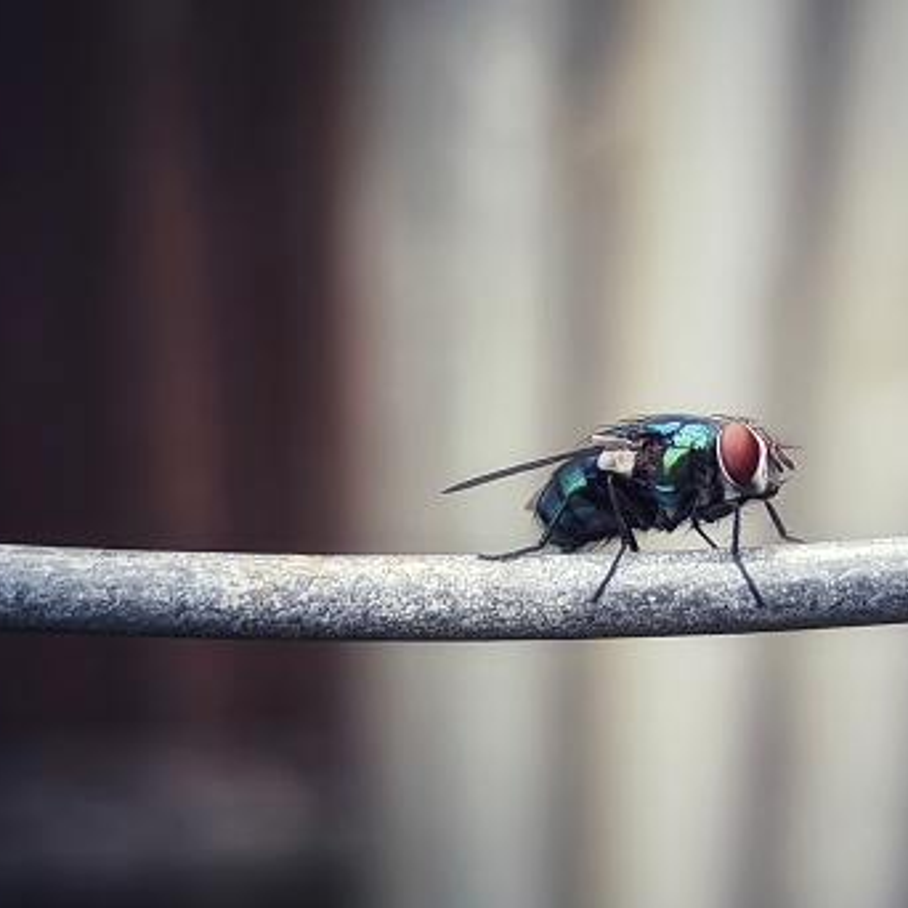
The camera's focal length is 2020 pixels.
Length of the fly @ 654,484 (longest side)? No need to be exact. Roughly 12 millimeters.
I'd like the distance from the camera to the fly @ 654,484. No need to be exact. Roughly 69 millimeters.
